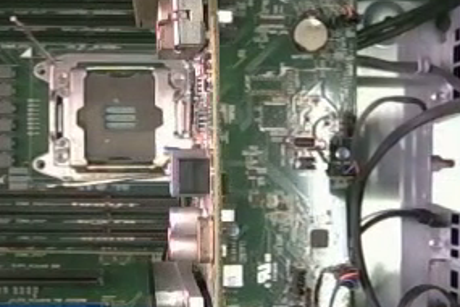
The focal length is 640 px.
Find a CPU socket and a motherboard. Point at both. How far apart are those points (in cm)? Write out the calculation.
CPU socket: pixel (120, 105), depth ≈ 37.8 cm
Motherboard: pixel (20, 206), depth ≈ 37.8 cm
Gap across the image ≈ 8.4 cm
Depth gap = 37.8 - 37.8 = 0.0 cm
Straight-line distance = √(gap across the image² + depth gap²) = √(8.4² + 0.0²) = 8.4 cm
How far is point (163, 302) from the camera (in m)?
0.135
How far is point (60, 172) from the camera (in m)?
0.378
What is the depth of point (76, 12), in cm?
37.7
